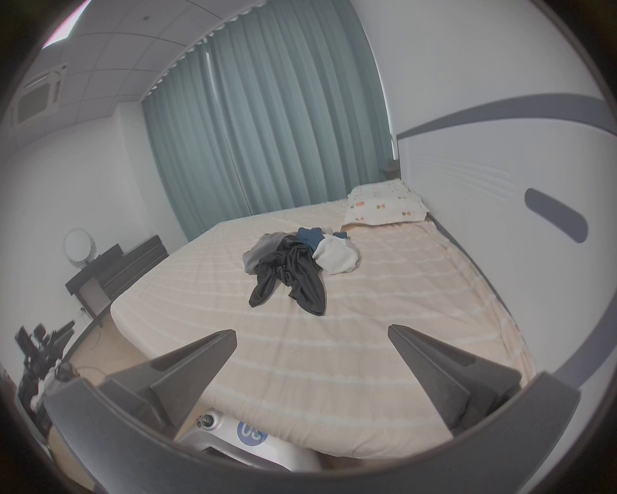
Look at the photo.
If you measured from the camera, how much farther would pixel 368,119 be than pixel 387,216? (in metres) Answer: about 0.52 m
How far back from the lens is pixel 219,193? (in metres) Answer: about 2.02 m
Measure the straight-line distance from pixel 170,178 to pixel 336,173. (in metres) Answer: about 2.59 m
